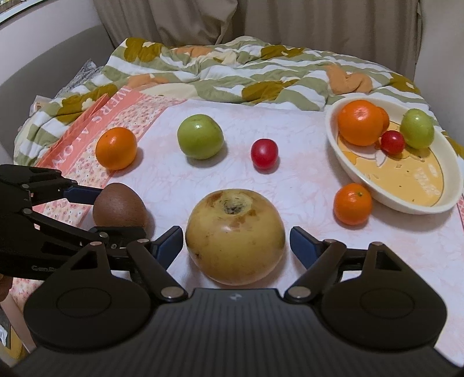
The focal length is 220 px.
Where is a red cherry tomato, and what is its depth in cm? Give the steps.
Position in the image: (264, 151)
Opposite edges: (264, 138), (264, 169)
Apparent size = 169 - 138 = 31 px
True size ≈ 3.3 cm
Depth = focal length × true size / apparent size = 220 × 3.3 / 31 = 23.4 cm
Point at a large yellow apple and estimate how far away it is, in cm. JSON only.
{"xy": [234, 232], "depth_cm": 12.5}
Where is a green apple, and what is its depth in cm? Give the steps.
Position in the image: (200, 138)
Opposite edges: (192, 115), (207, 158)
Apparent size = √((207 - 192)² + (158 - 115)²) = 46 px
True size ≈ 5.1 cm
Depth = focal length × true size / apparent size = 220 × 5.1 / 46 = 24.4 cm
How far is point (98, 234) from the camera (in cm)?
12.9
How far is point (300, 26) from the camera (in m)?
1.032
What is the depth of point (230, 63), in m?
0.919
